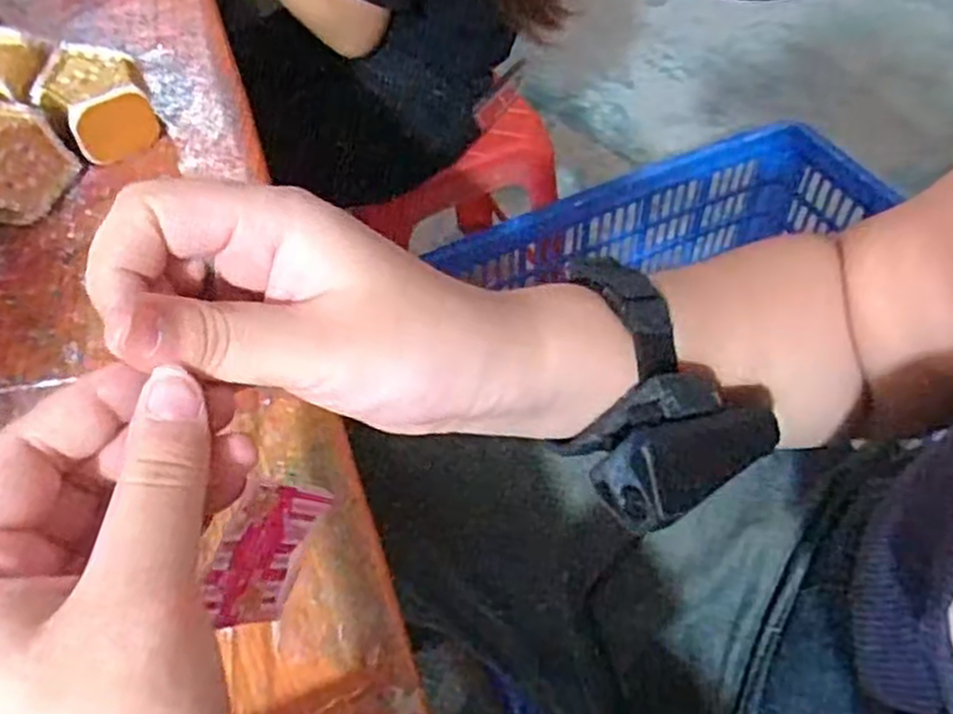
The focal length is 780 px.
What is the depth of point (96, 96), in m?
0.496
